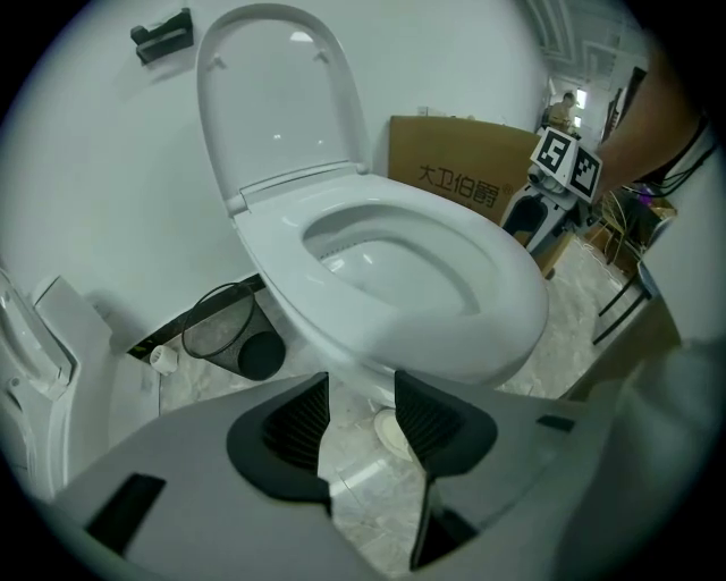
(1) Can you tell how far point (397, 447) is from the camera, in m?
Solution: roughly 0.355 m
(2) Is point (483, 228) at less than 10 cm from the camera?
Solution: no
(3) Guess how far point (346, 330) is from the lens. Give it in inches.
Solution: roughly 5.3 in
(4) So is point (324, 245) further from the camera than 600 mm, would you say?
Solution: no
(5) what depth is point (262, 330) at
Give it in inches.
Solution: roughly 18.2 in
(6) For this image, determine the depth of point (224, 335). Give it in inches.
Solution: roughly 24.8 in
